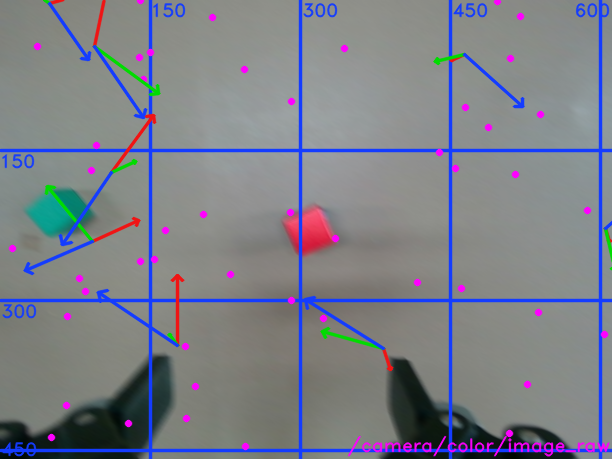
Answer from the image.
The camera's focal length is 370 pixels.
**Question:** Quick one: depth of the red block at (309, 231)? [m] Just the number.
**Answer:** 0.478

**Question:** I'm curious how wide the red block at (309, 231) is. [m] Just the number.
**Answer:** 0.053

